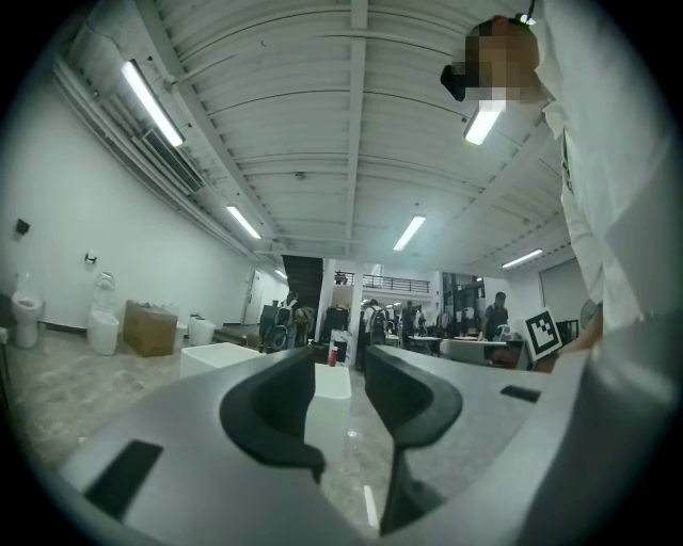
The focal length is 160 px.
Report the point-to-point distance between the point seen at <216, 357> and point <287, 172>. 2.38 m.
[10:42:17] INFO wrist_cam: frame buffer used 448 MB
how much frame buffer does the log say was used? 448 MB
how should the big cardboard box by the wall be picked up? with two hands, from underneath
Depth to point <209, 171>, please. 1.90 m.
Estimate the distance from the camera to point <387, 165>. 1.78 m.
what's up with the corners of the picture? they're blacked out by the fisheye lens
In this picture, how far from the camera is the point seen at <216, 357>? 1.13 m.
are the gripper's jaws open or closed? open
